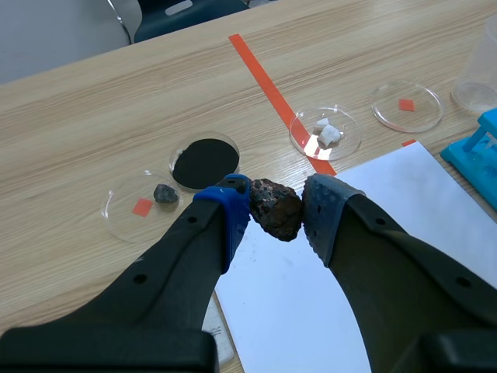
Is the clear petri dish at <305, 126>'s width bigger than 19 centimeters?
no

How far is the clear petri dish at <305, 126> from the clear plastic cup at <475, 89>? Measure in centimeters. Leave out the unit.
22.6

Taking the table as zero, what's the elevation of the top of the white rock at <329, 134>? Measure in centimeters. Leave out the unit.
1.7

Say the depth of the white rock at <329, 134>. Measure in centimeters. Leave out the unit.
37.9

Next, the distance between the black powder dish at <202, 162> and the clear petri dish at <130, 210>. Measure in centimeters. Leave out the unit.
10.4

